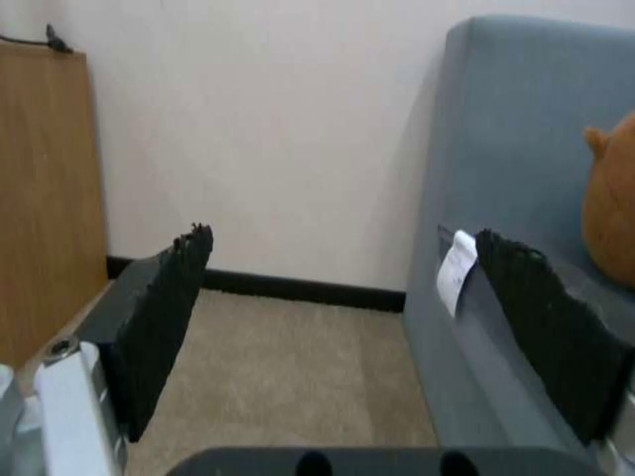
deeper of pixel (x=48, y=281) and pixel (x=461, y=439): Pixel (x=48, y=281).
true distance pixel (x=299, y=380) to pixel (x=144, y=321): 64.1cm.
pixel (x=569, y=80) z distance from camera: 63.1cm.
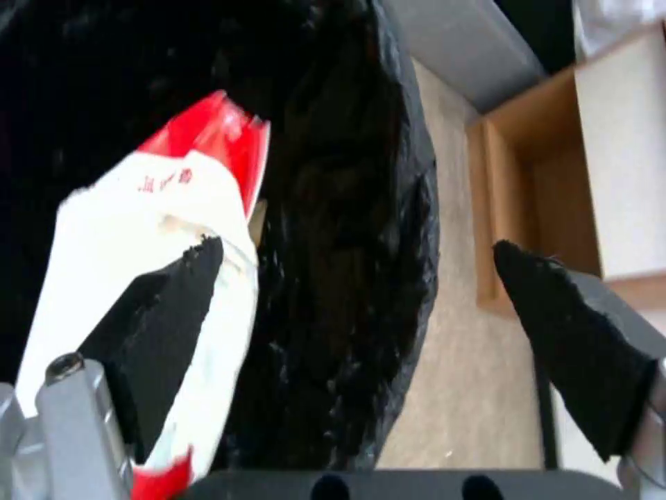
deeper of pixel (x=456, y=163) and pixel (x=537, y=172): Pixel (x=537, y=172).
true distance pixel (x=537, y=172) to pixel (x=641, y=77): 39.2cm.
pixel (x=641, y=77) z distance from camera: 65.6cm.
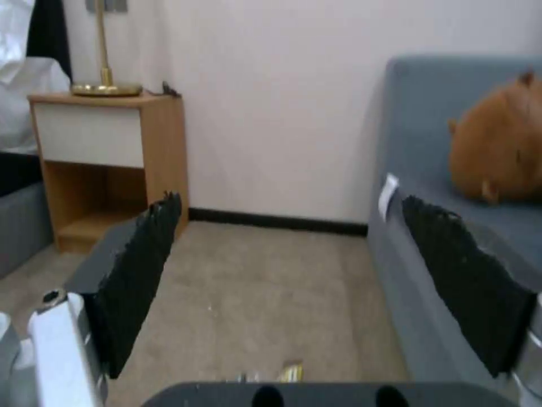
deeper of pixel (x=65, y=238) and pixel (x=473, y=316): Pixel (x=65, y=238).
true distance pixel (x=41, y=199) to pixel (x=68, y=179): 10.2cm.
pixel (x=14, y=238) z distance from camera: 92.5cm.
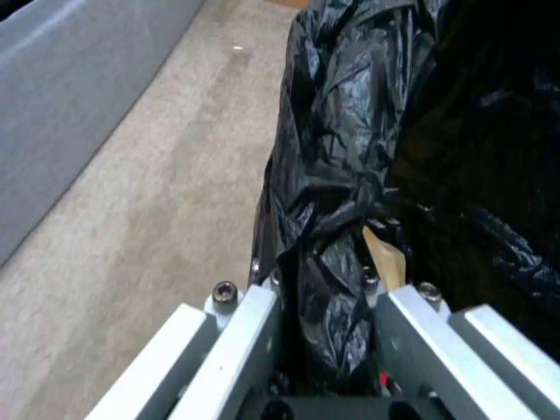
deeper of pixel (x=72, y=232) and pixel (x=112, y=146): Pixel (x=112, y=146).
true distance pixel (x=150, y=282) to pixel (x=112, y=146): 23.2cm.
pixel (x=248, y=92) z distance from camera: 61.2cm.
